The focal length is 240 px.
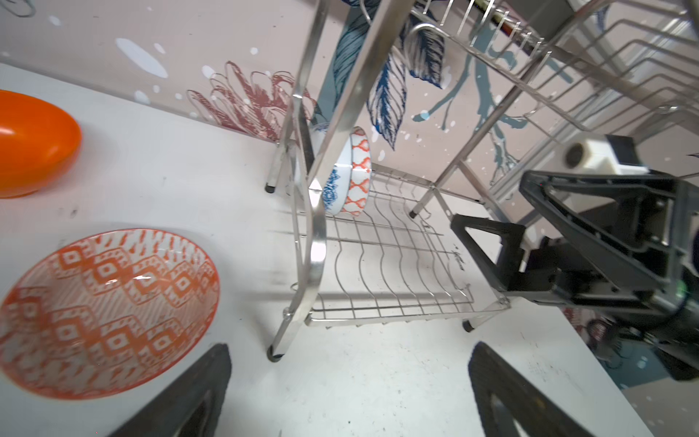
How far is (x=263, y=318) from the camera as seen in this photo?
26.5 cm

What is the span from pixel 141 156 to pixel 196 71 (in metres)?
0.18

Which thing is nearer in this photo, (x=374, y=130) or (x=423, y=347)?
(x=423, y=347)

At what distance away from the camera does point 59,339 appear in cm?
17.4

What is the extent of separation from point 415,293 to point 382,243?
0.313 feet

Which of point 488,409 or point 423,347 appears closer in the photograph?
point 488,409

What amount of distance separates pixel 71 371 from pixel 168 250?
9.3 cm

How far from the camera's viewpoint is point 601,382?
1.553 ft

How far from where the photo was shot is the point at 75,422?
16.7cm

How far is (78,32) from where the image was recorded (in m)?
0.35

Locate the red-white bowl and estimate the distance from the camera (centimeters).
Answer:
(106,302), 20.4 centimeters

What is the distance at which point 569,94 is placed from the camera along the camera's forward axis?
2.044 ft

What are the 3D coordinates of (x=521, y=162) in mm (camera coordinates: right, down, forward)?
(531, -143, 753)

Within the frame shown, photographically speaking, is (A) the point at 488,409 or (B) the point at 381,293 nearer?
(A) the point at 488,409

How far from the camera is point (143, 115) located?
372 millimetres

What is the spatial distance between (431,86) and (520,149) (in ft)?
1.26

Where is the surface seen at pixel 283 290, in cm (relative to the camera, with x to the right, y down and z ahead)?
(-7.9, 8.7, 29.7)

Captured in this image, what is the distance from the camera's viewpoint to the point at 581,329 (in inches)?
23.64
